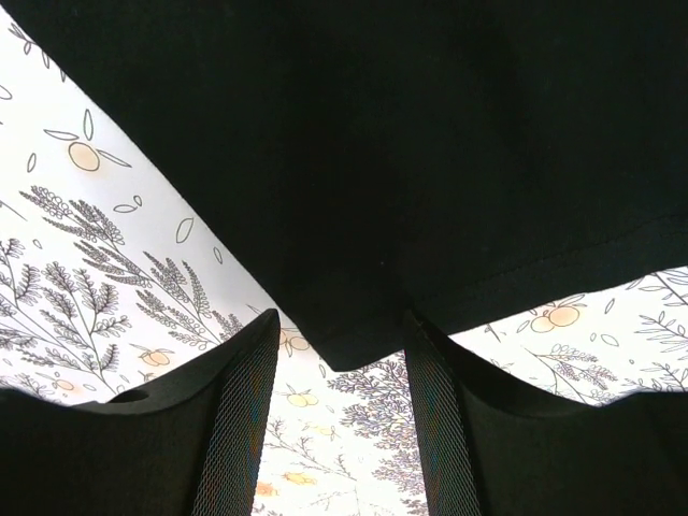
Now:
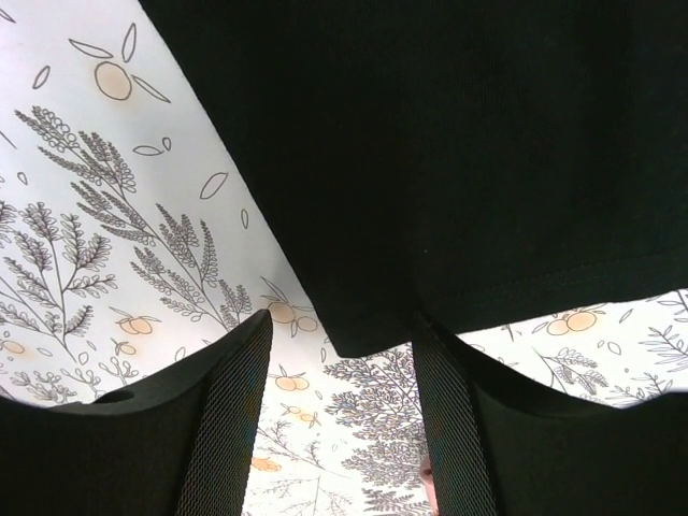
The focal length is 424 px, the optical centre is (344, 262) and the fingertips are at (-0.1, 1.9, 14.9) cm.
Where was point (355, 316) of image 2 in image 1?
[335, 331]
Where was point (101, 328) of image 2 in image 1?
[128, 363]
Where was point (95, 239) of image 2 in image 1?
[103, 287]
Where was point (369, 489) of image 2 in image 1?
[407, 499]
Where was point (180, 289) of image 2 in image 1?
[182, 323]
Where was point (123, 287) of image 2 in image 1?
[136, 325]
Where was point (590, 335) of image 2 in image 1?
[579, 329]
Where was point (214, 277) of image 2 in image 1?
[207, 309]
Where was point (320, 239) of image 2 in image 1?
[285, 265]
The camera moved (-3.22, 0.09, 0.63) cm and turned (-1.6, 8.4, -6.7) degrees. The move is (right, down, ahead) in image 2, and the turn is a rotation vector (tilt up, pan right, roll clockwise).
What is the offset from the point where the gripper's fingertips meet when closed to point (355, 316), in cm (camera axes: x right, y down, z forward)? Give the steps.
Match in image 1: (335, 331)
Lens distortion: small
Corrected for the turn = (335, 331) rotated by (1.6, -8.4, 6.7) degrees = (265, 315)
Parallax in x = 265 − 355 = -90 px
Pixels from centre = 265 − 344 = -79 px
Depth = (focal length × move right − pixels from centre × move ahead) / parallax = (424 × (-3.22) − (-79) × 0.63) / (-90) = (-1365.28 − (-49.77)) / (-90) = -1315.51 / (-90) = 14.6 cm
Right of the camera = (x − centre x) × depth / focal length = (355 − 344) × 14.6 / 424 = 0.4 cm
Down from the camera = (y − centre y) × depth / focal length = (316 − 262) × 14.6 / 424 = 1.9 cm
From the fingertips = (right, down, depth) − fingertips = (0.4, 1.9, 14.6) − (-0.1, 1.9, 14.9) = (0.5, 0.0, -0.3) cm
Between the fingers? yes
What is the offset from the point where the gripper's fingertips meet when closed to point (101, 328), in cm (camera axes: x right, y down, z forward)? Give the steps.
Match in image 1: (128, 363)
Lens distortion: small
Corrected for the turn = (128, 363) rotated by (1.6, -8.4, 6.7) degrees = (33, 328)
Parallax in x = 33 − 101 = -68 px
Pixels from centre = 33 − 344 = -311 px
Depth = (focal length × move right − pixels from centre × move ahead) / parallax = (424 × (-3.22) − (-311) × 0.63) / (-68) = (-1365.28 − (-195.93)) / (-68) = -1169.35 / (-68) = 17.2 cm
Right of the camera = (x − centre x) × depth / focal length = (101 − 344) × 17.2 / 424 = -9.9 cm
Down from the camera = (y − centre y) × depth / focal length = (328 − 262) × 17.2 / 424 = 2.7 cm
From the fingertips = (right, down, depth) − fingertips = (-9.9, 2.7, 17.2) − (-0.1, 1.9, 14.9) = (-9.8, 0.8, 2.3) cm
Between the fingers? no
